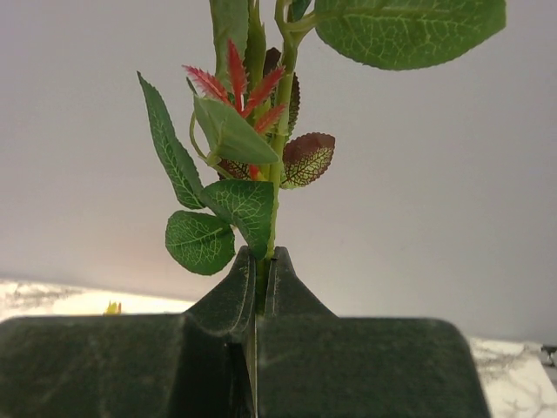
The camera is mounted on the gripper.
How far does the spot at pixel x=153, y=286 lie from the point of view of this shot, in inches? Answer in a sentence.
The scene depth at the spot at pixel x=153, y=286 is 24.4 inches.
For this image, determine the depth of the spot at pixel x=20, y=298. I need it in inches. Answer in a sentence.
The spot at pixel x=20, y=298 appears at a camera distance of 24.3 inches.
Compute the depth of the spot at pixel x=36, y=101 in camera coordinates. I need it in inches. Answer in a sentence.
From the viewpoint of this photo, the spot at pixel x=36, y=101 is 17.3 inches away.
